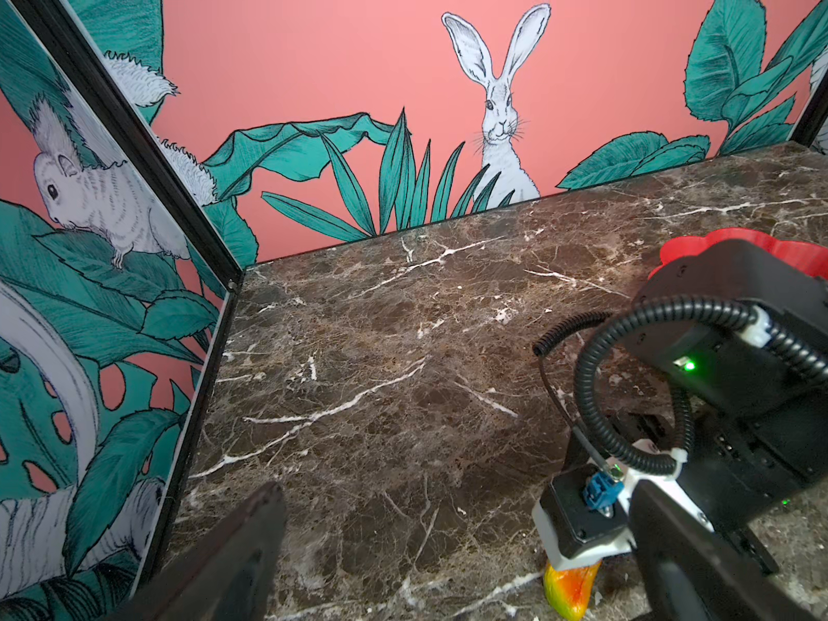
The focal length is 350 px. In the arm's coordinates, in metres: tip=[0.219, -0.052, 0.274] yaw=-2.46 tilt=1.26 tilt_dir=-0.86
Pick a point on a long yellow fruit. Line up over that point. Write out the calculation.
Long yellow fruit: pixel (566, 585)
Going straight down, the gripper lands at: (488, 620)
Offset right in the image ≈ 0.061 m
Offset up in the image ≈ 0.013 m
Image right, in the arm's axes = (cos(yaw), sin(yaw)) = (cos(-2.46), sin(-2.46)) = (-0.777, -0.630)
Image up, in the arm's axes = (-sin(yaw), cos(yaw)) = (0.630, -0.777)
Move = offset right * image right + offset up * image up = 0.061 * (-0.777, -0.630) + 0.013 * (0.630, -0.777) = (-0.039, -0.049) m
Goal = tip + move = (0.219, -0.052) + (-0.039, -0.049) = (0.180, -0.101) m
Distance to move = sqrt((-0.039)^2 + (-0.049)^2) = 0.063 m
Lined up before the move (within 0.02 m)? 0.063 >= 0.02, so no
